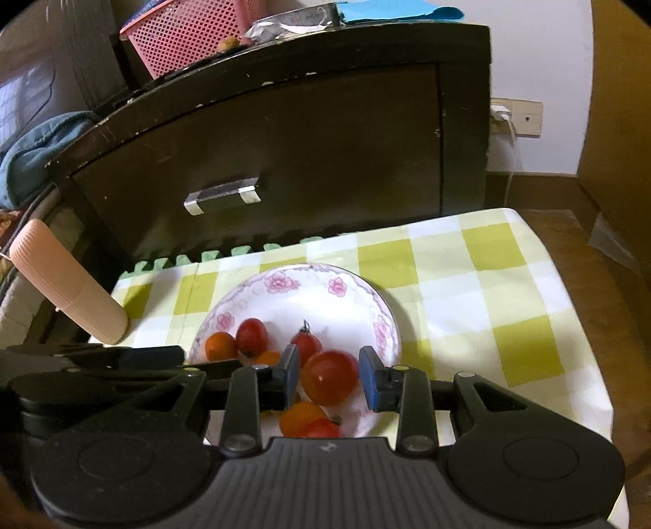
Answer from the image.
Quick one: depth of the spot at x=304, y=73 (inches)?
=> 8.0 in
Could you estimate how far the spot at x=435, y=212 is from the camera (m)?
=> 0.306 m
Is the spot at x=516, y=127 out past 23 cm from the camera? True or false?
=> True
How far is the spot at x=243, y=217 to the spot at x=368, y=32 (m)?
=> 0.234 m
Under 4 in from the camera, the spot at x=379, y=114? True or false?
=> False
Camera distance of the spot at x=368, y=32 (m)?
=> 0.171 m
